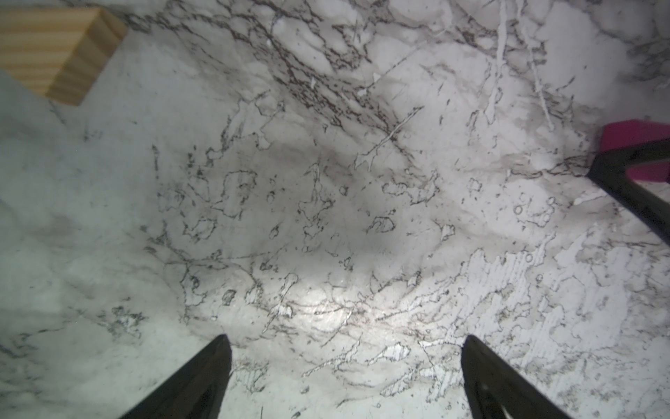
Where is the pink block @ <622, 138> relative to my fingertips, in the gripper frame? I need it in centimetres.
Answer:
Move the gripper 16 cm to the right, 6 cm up and 8 cm forward.
